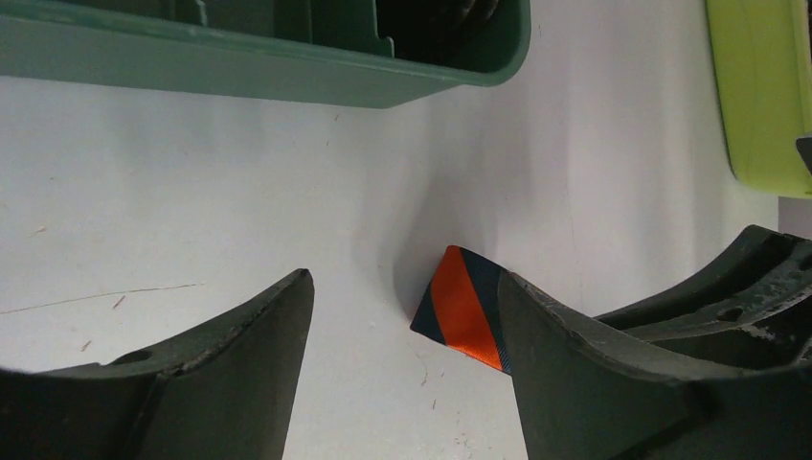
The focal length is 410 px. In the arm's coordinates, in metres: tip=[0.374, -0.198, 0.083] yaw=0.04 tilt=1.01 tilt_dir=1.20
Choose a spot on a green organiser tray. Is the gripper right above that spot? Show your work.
Green organiser tray: pixel (285, 50)
Spot straight below the gripper: (325, 266)
Gap right in the image ≈ -0.045 m
Gap up in the image ≈ 0.070 m
Image right, in the arm's axes = (cos(yaw), sin(yaw)) = (cos(0.04), sin(0.04)) = (0.999, 0.040)
Image up, in the arm's axes = (-sin(yaw), cos(yaw)) = (-0.040, 0.999)
Move = gap right × image right + gap up × image up = -0.045 × (0.999, 0.040) + 0.070 × (-0.040, 0.999) = (-0.048, 0.068) m
Target = tip + move = (0.374, -0.198) + (-0.048, 0.068) = (0.326, -0.130) m
Distance to move = √((-0.048)² + 0.068²) = 0.083 m
Lined up (within 0.02 m)? 0.083 ≥ 0.02, so no
